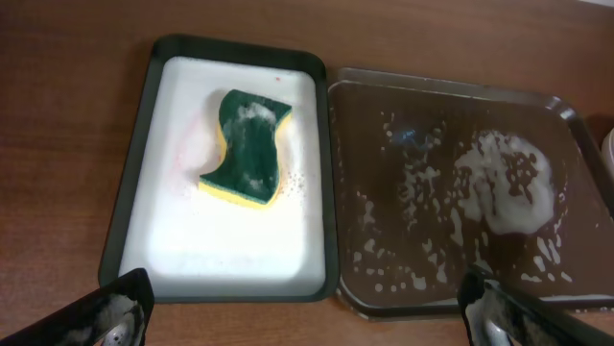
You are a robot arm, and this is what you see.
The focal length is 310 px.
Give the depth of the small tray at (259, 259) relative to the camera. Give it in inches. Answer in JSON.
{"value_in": 11.1}
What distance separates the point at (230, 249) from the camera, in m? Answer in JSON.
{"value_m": 0.279}
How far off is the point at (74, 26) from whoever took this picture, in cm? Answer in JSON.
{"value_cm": 36.1}
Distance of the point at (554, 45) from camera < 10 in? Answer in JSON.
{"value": false}
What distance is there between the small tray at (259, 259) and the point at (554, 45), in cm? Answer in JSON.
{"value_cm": 66.0}
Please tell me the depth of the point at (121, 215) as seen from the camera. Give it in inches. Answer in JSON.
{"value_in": 10.4}
